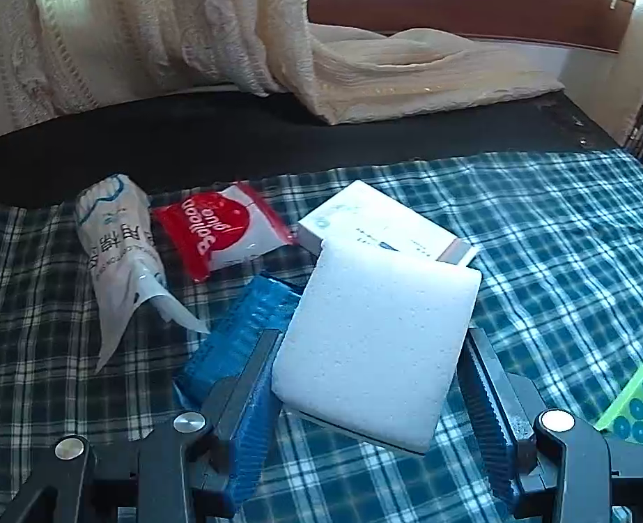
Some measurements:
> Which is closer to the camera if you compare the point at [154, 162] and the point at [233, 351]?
point at [233, 351]
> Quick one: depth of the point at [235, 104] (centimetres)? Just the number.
38.2
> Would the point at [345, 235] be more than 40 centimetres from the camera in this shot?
Nope.
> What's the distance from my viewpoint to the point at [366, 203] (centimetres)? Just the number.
28.2
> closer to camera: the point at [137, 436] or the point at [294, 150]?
point at [137, 436]
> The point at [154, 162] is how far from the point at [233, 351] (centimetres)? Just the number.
19.8
